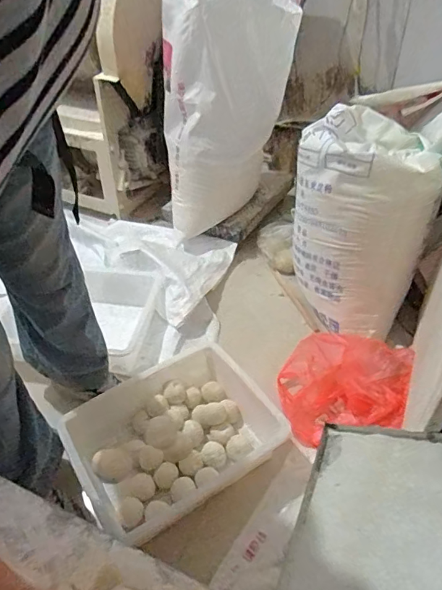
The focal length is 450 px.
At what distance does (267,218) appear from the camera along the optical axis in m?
1.531

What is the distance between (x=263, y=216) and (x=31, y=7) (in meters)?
1.326

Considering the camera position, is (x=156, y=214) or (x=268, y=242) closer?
(x=268, y=242)

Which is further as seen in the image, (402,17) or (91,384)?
(402,17)

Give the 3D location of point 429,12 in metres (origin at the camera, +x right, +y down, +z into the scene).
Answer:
(0.616, -0.833, 1.384)

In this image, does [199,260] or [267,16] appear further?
[199,260]

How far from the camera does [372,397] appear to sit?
3.402 ft

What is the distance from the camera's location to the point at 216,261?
148.3 cm

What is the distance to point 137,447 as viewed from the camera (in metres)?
1.003

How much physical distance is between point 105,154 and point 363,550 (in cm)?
131.6

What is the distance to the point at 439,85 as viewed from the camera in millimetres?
1101

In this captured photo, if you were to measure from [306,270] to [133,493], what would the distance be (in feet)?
2.266

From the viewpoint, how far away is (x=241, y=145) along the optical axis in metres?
1.352

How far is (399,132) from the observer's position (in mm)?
1126

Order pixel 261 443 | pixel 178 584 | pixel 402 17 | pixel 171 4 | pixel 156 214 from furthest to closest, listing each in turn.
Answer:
pixel 156 214 → pixel 402 17 → pixel 171 4 → pixel 261 443 → pixel 178 584

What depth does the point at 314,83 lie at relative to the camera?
1.623 metres

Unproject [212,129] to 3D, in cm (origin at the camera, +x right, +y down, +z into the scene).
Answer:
(-2.3, -46.3, 128.9)

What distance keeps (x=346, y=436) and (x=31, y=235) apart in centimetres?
60.4

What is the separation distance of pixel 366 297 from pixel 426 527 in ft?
2.107

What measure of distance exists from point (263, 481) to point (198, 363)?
1.027 ft

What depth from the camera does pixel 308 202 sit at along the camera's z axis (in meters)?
1.122

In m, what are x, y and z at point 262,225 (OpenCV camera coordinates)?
(0.137, -0.229, 1.517)

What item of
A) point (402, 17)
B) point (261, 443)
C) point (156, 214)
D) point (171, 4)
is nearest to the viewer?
point (261, 443)
